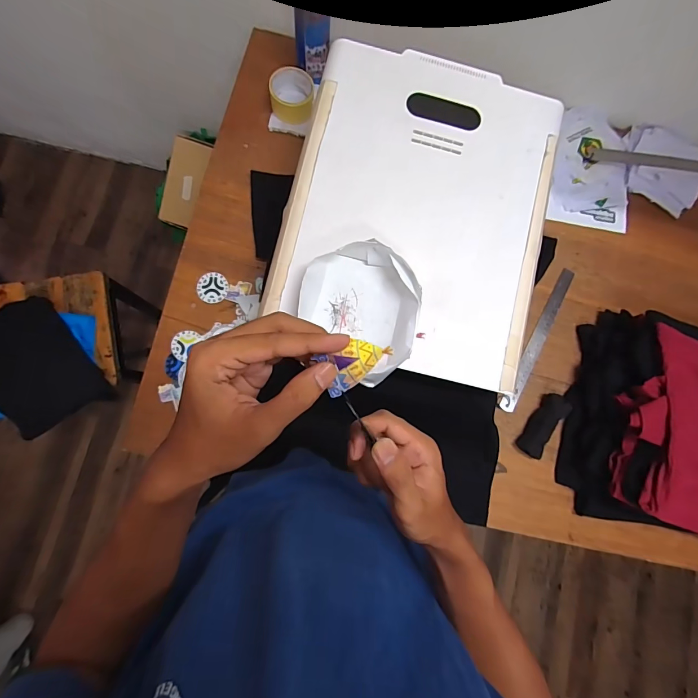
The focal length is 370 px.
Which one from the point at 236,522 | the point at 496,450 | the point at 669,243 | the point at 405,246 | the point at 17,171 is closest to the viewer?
the point at 236,522

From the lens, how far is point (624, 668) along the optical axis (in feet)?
4.741

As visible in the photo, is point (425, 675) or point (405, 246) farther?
point (405, 246)

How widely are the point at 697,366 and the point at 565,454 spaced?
0.268 m

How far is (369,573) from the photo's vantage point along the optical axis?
0.346 meters

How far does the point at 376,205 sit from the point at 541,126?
30.7 cm

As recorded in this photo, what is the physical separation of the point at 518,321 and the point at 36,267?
175.9cm

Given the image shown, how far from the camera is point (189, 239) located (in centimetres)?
69.0

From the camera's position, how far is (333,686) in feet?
0.776

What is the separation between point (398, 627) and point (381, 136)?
63.2 cm

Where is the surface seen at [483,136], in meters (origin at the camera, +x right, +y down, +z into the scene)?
(0.217, -0.342, 0.588)

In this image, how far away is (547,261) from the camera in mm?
739

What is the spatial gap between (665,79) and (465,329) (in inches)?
28.80

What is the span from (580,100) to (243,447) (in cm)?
105.2

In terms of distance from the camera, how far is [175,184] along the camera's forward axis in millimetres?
1152

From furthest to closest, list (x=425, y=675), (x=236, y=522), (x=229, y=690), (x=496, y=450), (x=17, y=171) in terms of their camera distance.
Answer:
(x=17, y=171) > (x=496, y=450) > (x=236, y=522) > (x=425, y=675) > (x=229, y=690)

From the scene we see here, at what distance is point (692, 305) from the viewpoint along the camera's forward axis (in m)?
0.766

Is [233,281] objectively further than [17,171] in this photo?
No

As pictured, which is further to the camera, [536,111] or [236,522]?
[536,111]

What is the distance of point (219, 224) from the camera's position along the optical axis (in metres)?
0.705

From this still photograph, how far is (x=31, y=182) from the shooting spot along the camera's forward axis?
4.915 feet

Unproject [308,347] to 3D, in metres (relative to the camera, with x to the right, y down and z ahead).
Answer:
(-0.026, -0.001, 0.231)

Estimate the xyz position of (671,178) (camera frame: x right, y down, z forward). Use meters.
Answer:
(0.685, -0.362, 0.774)
